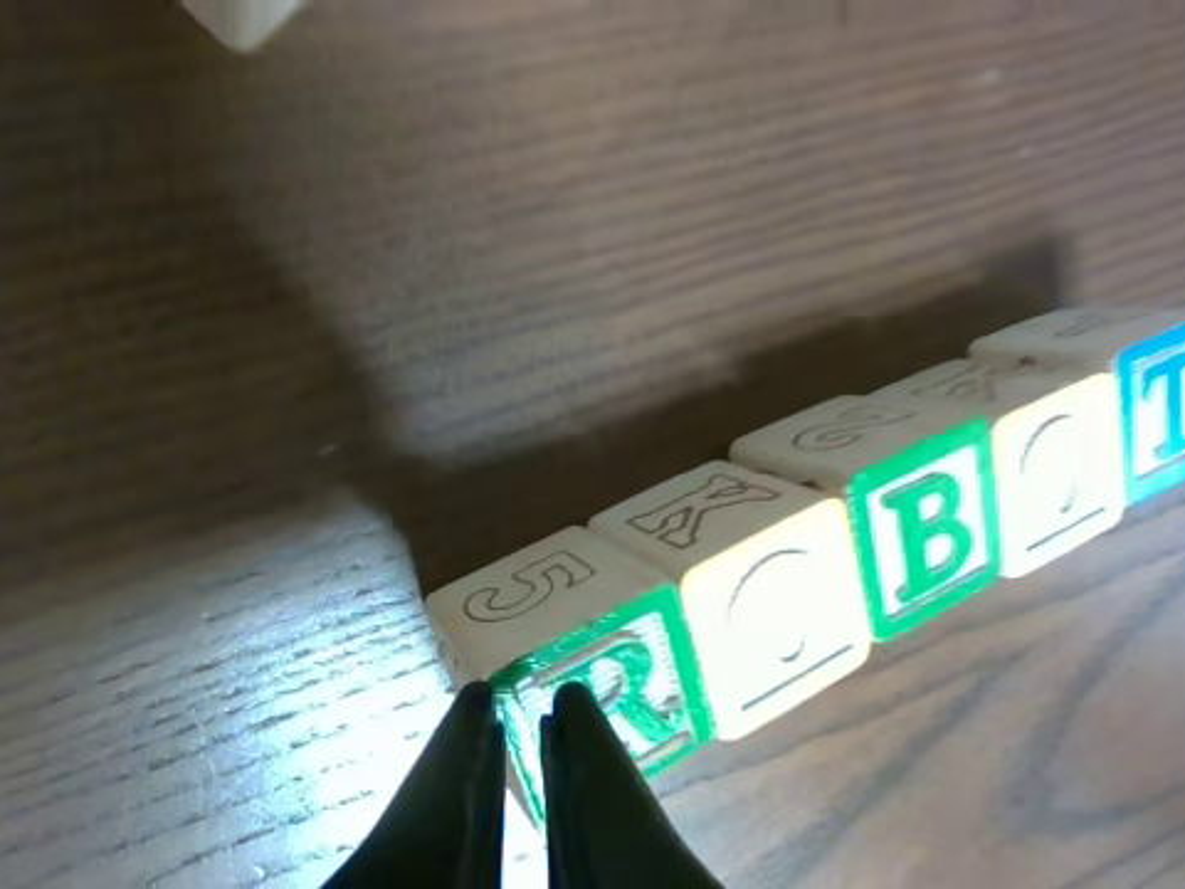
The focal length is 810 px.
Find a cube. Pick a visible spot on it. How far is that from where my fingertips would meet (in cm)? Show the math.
Where the fingertips would meet: at (509, 729), depth ~ 9.5 cm
Cube: at (1050, 408), depth ~ 13.1 cm
Ahead = object depth - fingertip depth = 13.1 - 9.5 = 3.6 cm
Right of the fingertips ~ 8.9 cm
Down from the fingertips ~ -4.0 cm
Distance = sqrt(ahead**2 + right**2 + down**2) = sqrt(3.6**2 + 8.9**2 + (-4.0)**2) = 10.4 cm
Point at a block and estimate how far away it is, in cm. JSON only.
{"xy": [1161, 349], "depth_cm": 14.0}
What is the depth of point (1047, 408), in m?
0.131
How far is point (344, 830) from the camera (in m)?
0.130
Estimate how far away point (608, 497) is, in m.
0.137
